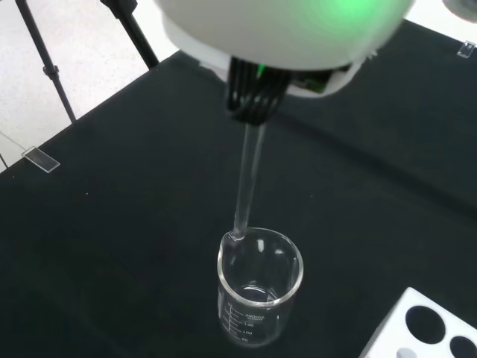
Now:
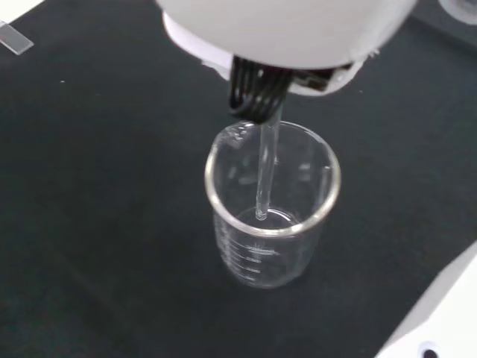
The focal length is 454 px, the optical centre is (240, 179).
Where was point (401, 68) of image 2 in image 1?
[339, 178]
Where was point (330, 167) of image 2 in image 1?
[297, 258]
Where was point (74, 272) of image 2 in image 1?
[109, 343]
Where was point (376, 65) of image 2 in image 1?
[321, 176]
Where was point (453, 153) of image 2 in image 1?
[379, 240]
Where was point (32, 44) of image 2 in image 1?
[59, 164]
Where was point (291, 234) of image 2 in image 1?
[273, 305]
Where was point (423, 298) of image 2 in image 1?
[364, 348]
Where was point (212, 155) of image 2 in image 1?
[220, 253]
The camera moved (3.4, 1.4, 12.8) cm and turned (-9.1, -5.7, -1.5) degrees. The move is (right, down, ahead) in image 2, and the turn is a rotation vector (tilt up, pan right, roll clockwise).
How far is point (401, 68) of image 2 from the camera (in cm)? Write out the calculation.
Match in image 1: (339, 178)
Lens distortion: small
With the camera's turn undone = (339, 178) rotated by (9.1, 5.7, 1.5) degrees = (390, 107)
Parallax in y = 107 - 68 = 39 px
Pixels from centre = 107 - 179 = -72 px
Depth = (focal length · move down - pixels from centre · move ahead) / parallax = (454 · 1.4 - (-72) · 12.8) / 39 = (635.6 - (-921.6)) / 39 = 1557.2 / 39 = 39.9 cm
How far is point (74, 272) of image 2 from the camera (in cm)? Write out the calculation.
Match in image 1: (109, 343)
Lens distortion: small
With the camera's turn undone = (109, 343) rotated by (9.1, 5.7, 1.5) degrees = (158, 260)
Parallax in x = 158 - 74 = 84 px
Pixels from centre = 158 - 240 = -82 px
Depth = (focal length · move right - pixels from centre · move ahead) / parallax = (454 · 3.4 - (-82) · 12.8) / 84 = (1543.6 - (-1049.6)) / 84 = 2593.2 / 84 = 30.9 cm
